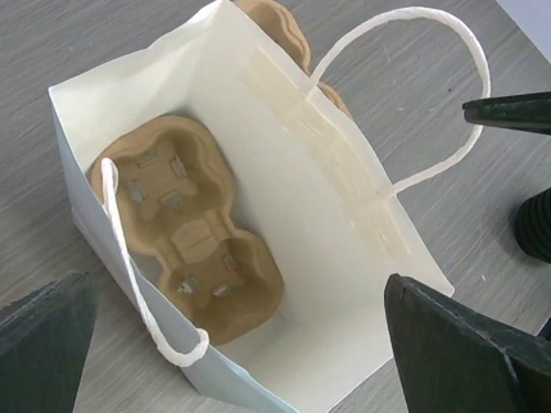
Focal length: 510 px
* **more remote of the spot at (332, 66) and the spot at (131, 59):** spot at (332, 66)
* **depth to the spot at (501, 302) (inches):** 24.4
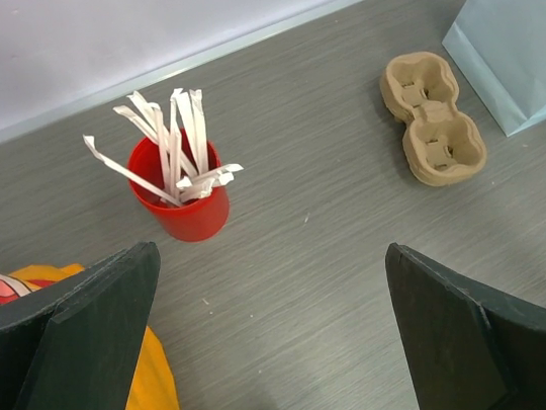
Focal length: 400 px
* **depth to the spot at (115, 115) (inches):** 25.7
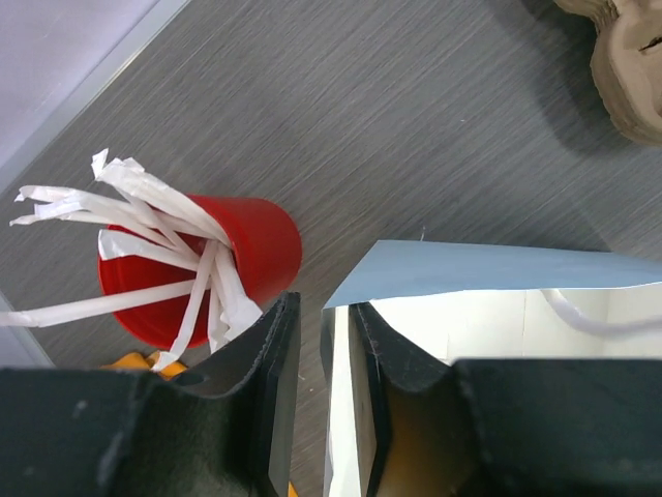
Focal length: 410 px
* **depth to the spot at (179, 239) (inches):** 11.8
